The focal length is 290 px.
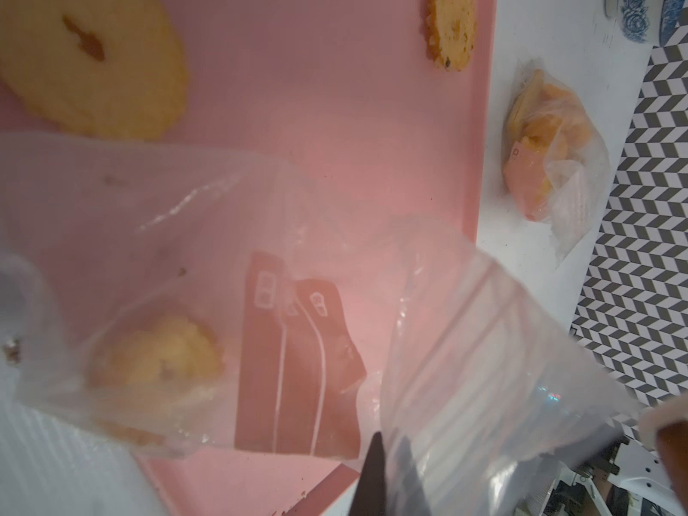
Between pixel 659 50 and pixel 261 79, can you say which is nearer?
pixel 261 79

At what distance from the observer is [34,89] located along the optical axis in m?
0.082

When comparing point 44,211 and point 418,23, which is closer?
point 44,211

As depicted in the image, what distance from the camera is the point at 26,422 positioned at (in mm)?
99

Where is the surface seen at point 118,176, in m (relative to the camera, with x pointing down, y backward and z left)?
(-0.023, -0.097, 0.069)

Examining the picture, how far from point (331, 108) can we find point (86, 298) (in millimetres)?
114

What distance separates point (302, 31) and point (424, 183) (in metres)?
0.106

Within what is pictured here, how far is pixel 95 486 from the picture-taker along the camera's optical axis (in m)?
0.115

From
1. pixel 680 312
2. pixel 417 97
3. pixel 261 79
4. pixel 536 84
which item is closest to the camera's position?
pixel 261 79

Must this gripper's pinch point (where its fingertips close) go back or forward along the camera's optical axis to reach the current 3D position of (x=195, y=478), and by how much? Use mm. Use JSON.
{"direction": "forward", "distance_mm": 46}

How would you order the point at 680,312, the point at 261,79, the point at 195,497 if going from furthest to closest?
the point at 680,312 → the point at 195,497 → the point at 261,79

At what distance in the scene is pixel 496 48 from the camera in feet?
0.668

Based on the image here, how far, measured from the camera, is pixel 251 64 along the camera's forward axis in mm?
112

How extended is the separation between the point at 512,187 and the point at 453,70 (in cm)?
12.5

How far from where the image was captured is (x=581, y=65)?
30.6cm

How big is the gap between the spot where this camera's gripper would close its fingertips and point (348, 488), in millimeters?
159

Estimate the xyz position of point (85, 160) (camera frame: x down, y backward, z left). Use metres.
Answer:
(-0.026, -0.092, 0.074)

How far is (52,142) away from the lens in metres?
0.088

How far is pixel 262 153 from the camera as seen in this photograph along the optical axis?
0.401ft

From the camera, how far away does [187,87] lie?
102mm

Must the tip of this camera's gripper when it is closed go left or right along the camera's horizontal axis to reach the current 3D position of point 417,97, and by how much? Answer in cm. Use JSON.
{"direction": "right", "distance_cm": 3.5}

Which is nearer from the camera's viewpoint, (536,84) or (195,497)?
(195,497)

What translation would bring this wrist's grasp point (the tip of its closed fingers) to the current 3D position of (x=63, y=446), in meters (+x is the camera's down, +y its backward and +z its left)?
(0.006, -0.013, 0.105)

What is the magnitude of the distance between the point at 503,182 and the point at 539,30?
115 mm

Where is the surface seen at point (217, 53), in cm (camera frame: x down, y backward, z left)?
(-6.5, -10.5, 4.2)

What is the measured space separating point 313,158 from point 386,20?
0.073m

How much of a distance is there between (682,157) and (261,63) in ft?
2.492
